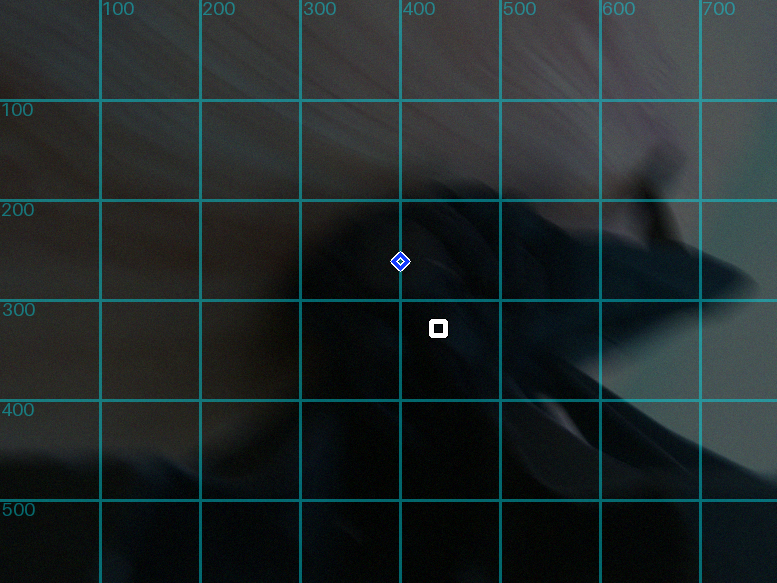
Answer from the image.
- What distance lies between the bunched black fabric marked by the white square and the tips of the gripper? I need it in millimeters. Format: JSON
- {"value_mm": 42}
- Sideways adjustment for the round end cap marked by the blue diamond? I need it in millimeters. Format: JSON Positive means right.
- {"right_mm": -2}
